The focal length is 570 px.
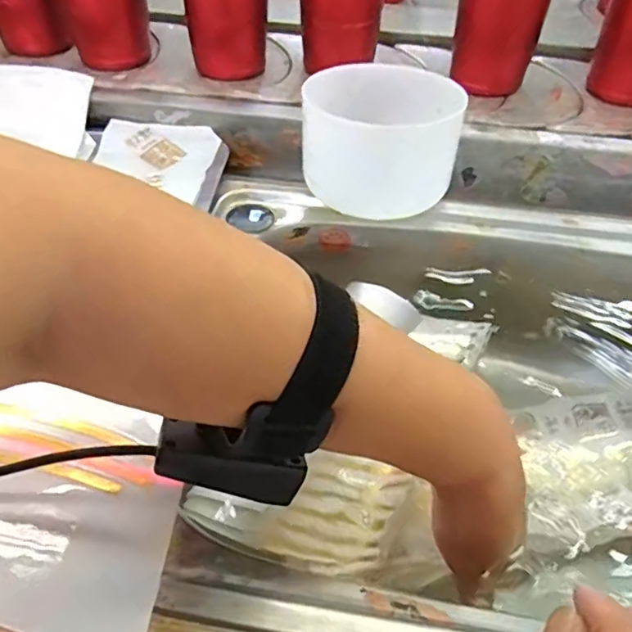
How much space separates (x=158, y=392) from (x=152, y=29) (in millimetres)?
574

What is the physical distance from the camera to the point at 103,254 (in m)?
0.174

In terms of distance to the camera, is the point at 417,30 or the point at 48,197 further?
the point at 417,30

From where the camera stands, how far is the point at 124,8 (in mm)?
574

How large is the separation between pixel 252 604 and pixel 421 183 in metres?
0.303

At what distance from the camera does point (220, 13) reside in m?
0.572

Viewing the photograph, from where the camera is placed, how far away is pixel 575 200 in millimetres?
526

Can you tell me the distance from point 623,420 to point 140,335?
0.403 metres

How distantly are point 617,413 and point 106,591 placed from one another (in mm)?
389

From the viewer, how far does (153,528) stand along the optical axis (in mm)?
263

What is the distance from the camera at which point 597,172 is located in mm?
506

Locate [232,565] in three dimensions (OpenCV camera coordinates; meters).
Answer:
(-0.039, 0.115, 0.263)

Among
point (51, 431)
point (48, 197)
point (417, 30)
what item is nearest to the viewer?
point (48, 197)

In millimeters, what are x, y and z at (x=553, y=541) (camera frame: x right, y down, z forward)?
(151, 143, 363)

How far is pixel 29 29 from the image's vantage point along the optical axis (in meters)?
0.614

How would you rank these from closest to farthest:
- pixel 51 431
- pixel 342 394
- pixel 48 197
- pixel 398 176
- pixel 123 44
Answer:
pixel 48 197 → pixel 342 394 → pixel 51 431 → pixel 398 176 → pixel 123 44

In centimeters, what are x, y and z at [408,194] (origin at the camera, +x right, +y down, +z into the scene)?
(6.8, -9.0, 42.3)

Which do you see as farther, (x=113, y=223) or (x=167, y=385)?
(x=167, y=385)

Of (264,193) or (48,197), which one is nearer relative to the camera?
(48,197)

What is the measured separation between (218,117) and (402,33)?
28.1cm

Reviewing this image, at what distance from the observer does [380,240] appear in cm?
47.8

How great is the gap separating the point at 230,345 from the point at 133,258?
0.150 feet

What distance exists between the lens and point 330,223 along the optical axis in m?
0.472
